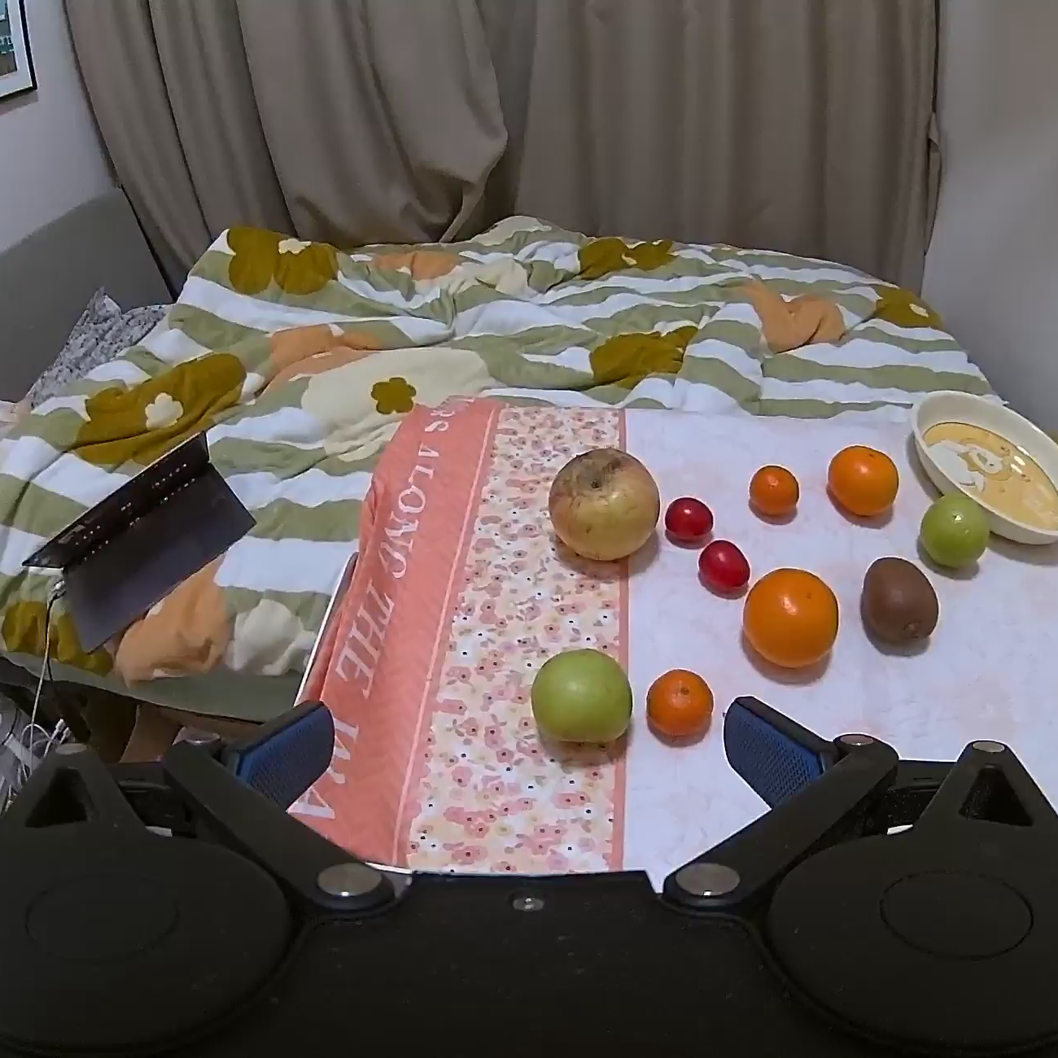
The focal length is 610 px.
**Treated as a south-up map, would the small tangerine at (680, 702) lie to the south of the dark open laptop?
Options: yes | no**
no

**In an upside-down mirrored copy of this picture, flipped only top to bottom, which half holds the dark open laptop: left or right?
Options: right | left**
left

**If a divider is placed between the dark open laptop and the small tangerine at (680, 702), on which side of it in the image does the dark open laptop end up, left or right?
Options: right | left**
left

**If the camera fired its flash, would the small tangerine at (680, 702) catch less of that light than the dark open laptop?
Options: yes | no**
no

